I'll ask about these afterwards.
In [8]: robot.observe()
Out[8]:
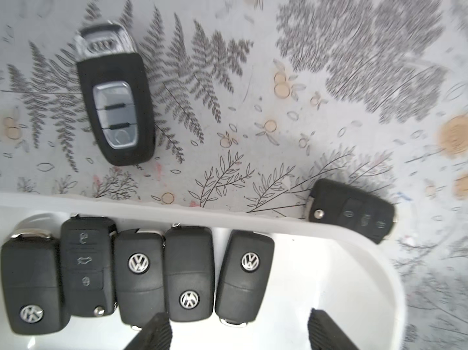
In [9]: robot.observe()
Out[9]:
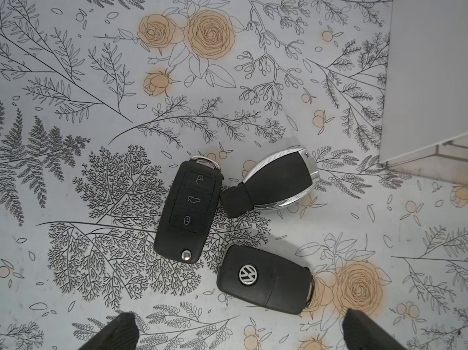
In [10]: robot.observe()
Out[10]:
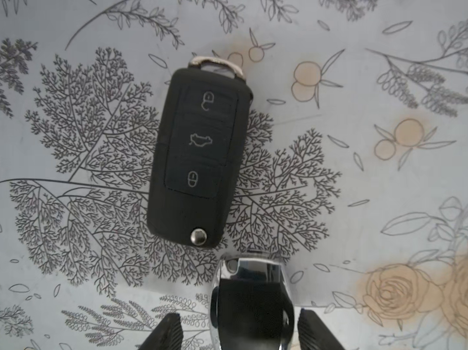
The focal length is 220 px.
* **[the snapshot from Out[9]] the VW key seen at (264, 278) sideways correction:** right by 18 mm
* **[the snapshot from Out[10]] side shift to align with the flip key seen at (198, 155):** left by 14 mm
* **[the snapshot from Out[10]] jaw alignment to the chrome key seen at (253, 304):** right by 6 mm, up by 16 mm
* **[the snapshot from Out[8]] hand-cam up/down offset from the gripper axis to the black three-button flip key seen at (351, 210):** up by 11 mm
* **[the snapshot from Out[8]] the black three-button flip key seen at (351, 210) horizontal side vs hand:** right
